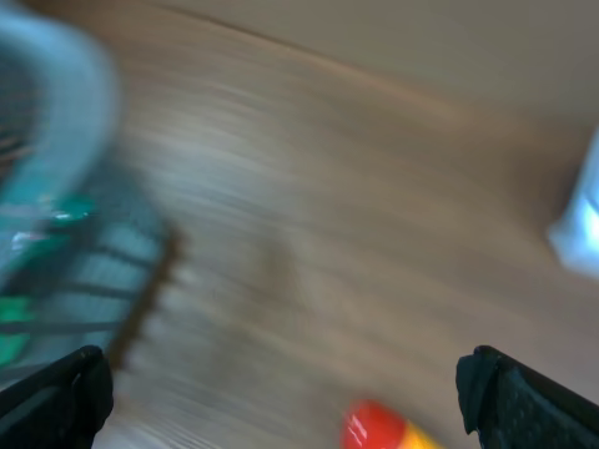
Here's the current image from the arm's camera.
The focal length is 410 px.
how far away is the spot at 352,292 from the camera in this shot That's 0.48 meters.
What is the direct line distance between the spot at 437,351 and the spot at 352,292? It comes to 0.11 meters.
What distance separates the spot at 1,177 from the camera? Roughly 0.48 meters from the viewpoint.
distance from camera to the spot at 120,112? Close to 0.56 meters.
